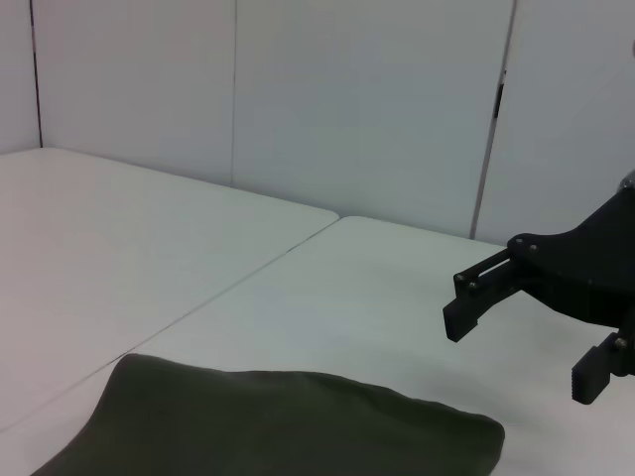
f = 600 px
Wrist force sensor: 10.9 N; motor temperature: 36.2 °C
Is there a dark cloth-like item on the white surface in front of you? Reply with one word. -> Yes
Which is more close to camera, pixel column 241, row 45 or pixel column 620, row 458? Reply in plain English. -> Looks like pixel column 620, row 458.
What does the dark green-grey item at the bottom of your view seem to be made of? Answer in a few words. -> Fabric
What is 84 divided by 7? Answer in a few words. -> It is 12.
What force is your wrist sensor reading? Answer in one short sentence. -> My wrist force sensor reads 10.9 N.
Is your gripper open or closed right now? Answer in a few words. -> It is open.
Need to know the nearer one: pixel column 492, row 377 or pixel column 60, row 178. Reply in plain English. -> Going with pixel column 492, row 377.
